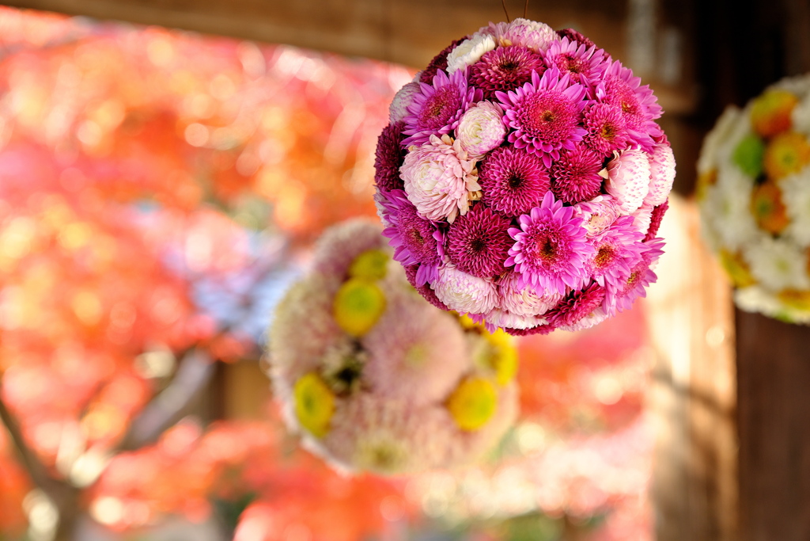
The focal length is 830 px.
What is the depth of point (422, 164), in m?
0.486
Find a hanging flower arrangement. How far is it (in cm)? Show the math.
Position in the image: (526, 179)
Edges: (479, 31), (572, 330)
Apparent size = sqrt((572 - 479)^2 + (330 - 31)^2) = 313 px
Actual size: about 18.7 cm
Distance from the camera = focal length * actual size / apparent size = 830 * 18.7 / 313 = 49.6 cm
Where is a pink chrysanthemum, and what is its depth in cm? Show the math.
Position in the image: (550, 247)
Edges: (546, 194), (553, 292)
Apparent size = sqrt((553 - 546)^2 + (292 - 194)^2) = 98 px
Actual size: about 5.7 cm
Distance from the camera = focal length * actual size / apparent size = 830 * 5.7 / 98 = 48.3 cm
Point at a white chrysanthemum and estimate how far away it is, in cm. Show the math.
Position in the image: (391, 436)
Edges: (327, 434), (491, 442)
Apparent size = sqrt((491 - 327)^2 + (442 - 434)^2) = 164 px
Actual size: about 13.4 cm
Distance from the camera = focal length * actual size / apparent size = 830 * 13.4 / 164 = 67.8 cm
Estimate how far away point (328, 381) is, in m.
0.697
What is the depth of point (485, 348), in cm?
71.7
